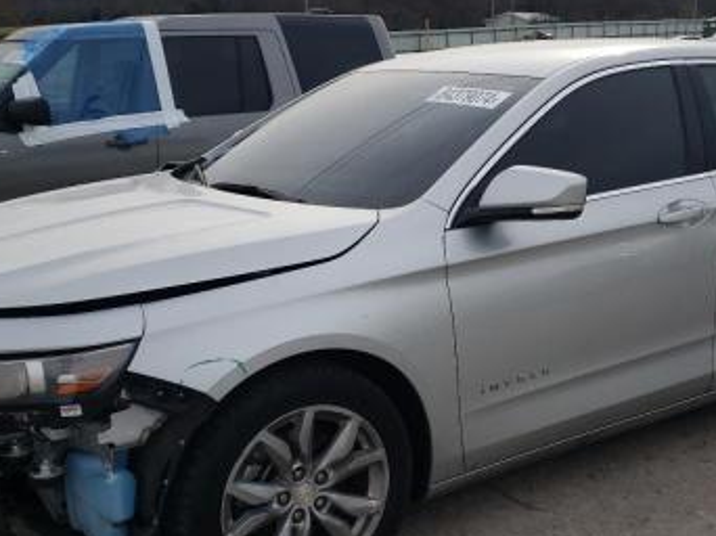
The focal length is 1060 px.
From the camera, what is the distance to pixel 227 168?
4161 mm

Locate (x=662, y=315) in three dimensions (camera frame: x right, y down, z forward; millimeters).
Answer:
(1113, 172, 3828)

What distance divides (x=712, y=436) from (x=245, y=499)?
233cm

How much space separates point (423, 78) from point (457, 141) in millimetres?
639

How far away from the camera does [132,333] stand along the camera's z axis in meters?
2.85

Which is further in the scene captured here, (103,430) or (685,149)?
(685,149)

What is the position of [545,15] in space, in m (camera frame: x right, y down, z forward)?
(10.76, -14.44, 61.07)

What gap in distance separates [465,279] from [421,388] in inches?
14.7

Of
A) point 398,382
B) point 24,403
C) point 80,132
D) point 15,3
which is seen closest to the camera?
point 24,403

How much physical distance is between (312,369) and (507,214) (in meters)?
0.80

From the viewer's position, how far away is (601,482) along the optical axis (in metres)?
4.02

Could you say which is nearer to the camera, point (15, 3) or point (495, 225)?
point (495, 225)

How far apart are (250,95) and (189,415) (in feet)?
16.0

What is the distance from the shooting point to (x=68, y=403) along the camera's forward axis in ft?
9.06

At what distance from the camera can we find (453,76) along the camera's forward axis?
4.07m

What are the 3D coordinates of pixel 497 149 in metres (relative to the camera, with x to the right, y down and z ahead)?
(0.46, -0.39, 3.53)

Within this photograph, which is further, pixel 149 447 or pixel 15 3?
pixel 15 3

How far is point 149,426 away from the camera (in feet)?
9.35

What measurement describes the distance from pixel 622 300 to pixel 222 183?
5.01 ft

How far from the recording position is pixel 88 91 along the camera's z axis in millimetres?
7107

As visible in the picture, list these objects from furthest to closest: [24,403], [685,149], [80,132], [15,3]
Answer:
[15,3] > [80,132] > [685,149] > [24,403]

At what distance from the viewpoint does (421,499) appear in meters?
3.47

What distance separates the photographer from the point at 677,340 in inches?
154
